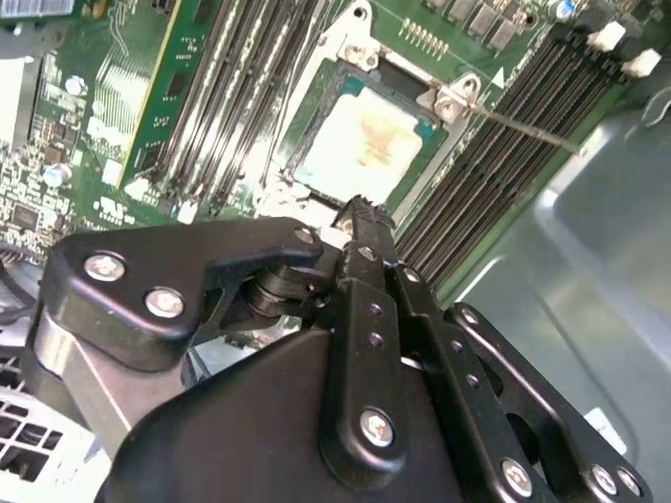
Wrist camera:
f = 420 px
What's the depth of the thin metal lever in this frame? No need to be exact. Say it as you would aloud. Seven inches
Across, is the chip bigger than 1 inch? Yes
Looking at this photo, what's the depth of the socket? No need to be exact. Say it as you would aloud. Seven inches
